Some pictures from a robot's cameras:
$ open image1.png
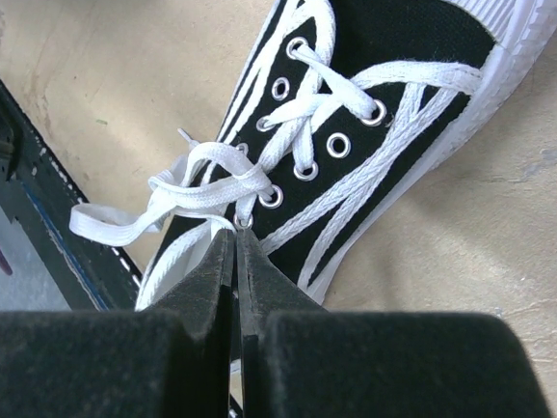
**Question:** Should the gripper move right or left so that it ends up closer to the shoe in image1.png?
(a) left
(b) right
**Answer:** b

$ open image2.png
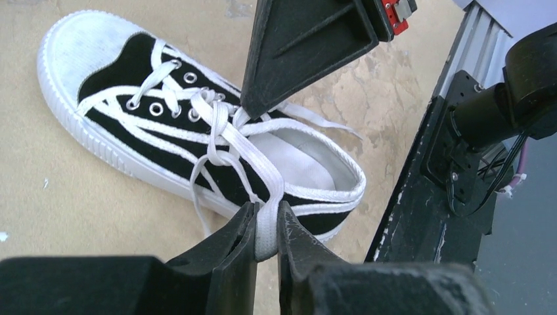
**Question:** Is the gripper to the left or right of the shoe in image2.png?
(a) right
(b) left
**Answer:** a

